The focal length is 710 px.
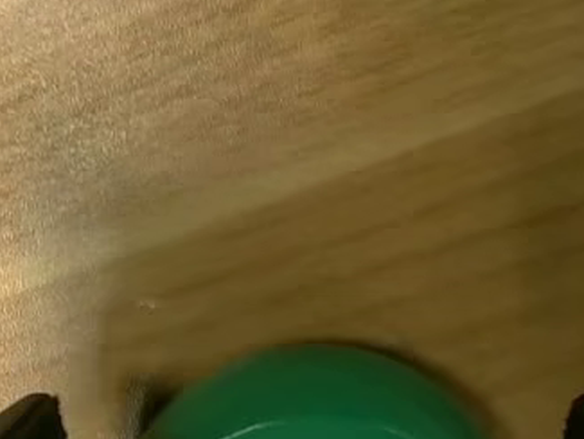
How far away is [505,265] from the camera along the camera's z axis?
10.4 cm

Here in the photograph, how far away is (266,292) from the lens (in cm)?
10.5

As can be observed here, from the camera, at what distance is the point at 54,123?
100 mm

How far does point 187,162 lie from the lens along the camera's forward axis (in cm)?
10.1

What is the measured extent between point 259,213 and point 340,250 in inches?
0.52

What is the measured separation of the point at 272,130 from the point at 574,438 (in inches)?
2.18

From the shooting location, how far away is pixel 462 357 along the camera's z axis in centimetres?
10.7

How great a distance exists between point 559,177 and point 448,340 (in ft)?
0.10

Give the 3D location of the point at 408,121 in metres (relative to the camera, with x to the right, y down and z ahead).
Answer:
(0.017, -0.014, 0.099)

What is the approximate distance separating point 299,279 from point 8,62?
52 mm

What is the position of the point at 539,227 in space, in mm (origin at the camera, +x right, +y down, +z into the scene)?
(36, 1, 102)

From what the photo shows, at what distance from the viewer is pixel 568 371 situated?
107mm

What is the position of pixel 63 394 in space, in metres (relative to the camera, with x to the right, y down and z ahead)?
(-0.035, 0.027, 0.109)

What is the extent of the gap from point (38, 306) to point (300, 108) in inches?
1.93

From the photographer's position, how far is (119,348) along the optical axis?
0.11 m

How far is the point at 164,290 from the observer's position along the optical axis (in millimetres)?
105

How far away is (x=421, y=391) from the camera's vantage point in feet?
0.32

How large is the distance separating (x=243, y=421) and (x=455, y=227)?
0.04 m
